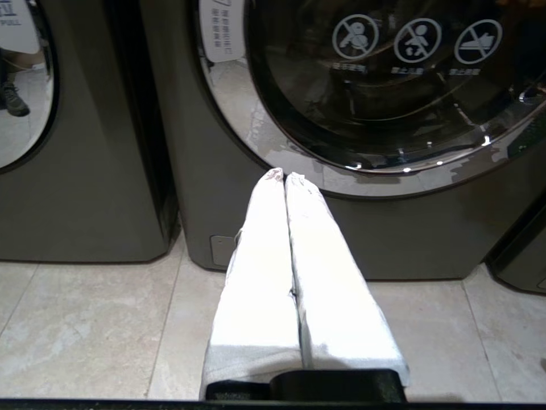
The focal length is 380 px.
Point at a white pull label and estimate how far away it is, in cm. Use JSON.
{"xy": [228, 50], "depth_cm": 45.4}
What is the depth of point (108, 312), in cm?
80.1
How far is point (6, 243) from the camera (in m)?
0.80
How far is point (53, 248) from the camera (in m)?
0.81
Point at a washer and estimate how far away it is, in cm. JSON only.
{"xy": [433, 140], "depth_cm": 55.2}
